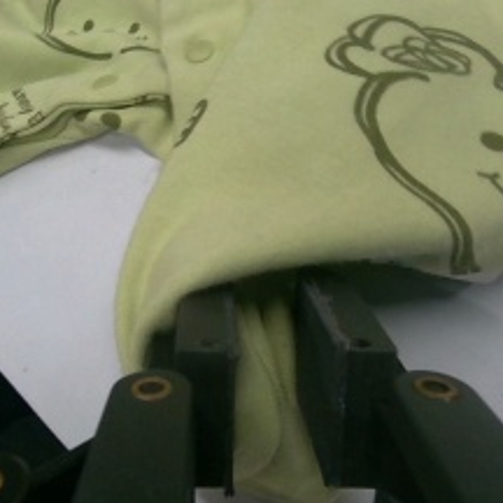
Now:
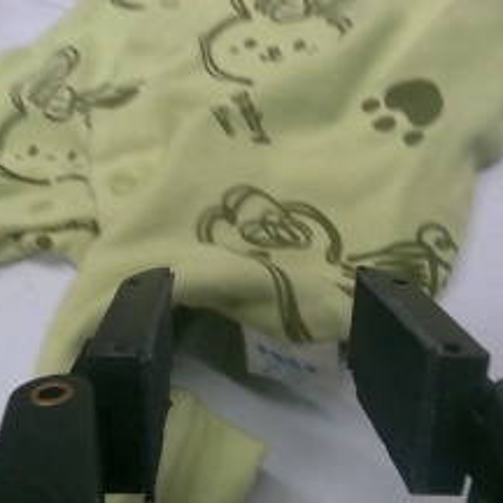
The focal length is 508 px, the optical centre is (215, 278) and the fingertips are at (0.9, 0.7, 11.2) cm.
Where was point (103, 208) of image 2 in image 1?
[177, 81]
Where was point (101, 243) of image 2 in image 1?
[177, 126]
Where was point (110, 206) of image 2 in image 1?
[185, 77]
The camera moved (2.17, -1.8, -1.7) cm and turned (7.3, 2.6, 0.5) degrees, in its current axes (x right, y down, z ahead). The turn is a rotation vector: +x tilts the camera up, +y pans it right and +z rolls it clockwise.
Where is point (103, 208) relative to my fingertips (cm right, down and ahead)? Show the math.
In image 1: (177, 81)
Lens distortion: small
With the camera's turn undone = (177, 81) rotated by (-7.3, -2.6, -0.5) degrees = (154, 152)
Parallax in y = 152 - 208 = -56 px
Pixels from centre = 152 - 278 = -126 px
Depth = (focal length * move down - pixels from centre * move ahead) / parallax = (508 * (-1.8) - (-126) * (-1.7)) / (-56) = (-914.4 - 214.2) / (-56) = -1128.6 / (-56) = 20.2 cm
Right of the camera = (x - centre x) * depth / focal length = (103 - 215) * 20.2 / 508 = -4.5 cm
Down from the camera = (y - centre y) * depth / focal length = (208 - 278) * 20.2 / 508 = -2.8 cm
Offset = (right, down, depth) - fingertips = (-4.5, -2.8, 20.2) - (0.9, 0.7, 11.2) = (-5.4, -3.5, 9.0) cm
Is that point where the fingertips would close? no
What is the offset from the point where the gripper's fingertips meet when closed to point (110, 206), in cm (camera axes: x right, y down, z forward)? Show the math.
In image 1: (185, 77)
Lens distortion: small
With the camera's turn undone = (185, 77) rotated by (-7.3, -2.6, -0.5) degrees = (162, 148)
Parallax in y = 148 - 206 = -58 px
Pixels from centre = 148 - 278 = -130 px
Depth = (focal length * move down - pixels from centre * move ahead) / parallax = (508 * (-1.8) - (-130) * (-1.7)) / (-58) = (-914.4 - 221) / (-58) = -1135.4 / (-58) = 19.6 cm
Right of the camera = (x - centre x) * depth / focal length = (110 - 215) * 19.6 / 508 = -4.1 cm
Down from the camera = (y - centre y) * depth / focal length = (206 - 278) * 19.6 / 508 = -2.8 cm
Offset = (right, down, depth) - fingertips = (-4.1, -2.8, 19.6) - (0.9, 0.7, 11.2) = (-5.0, -3.5, 8.4) cm
Is that point where the fingertips would close? no
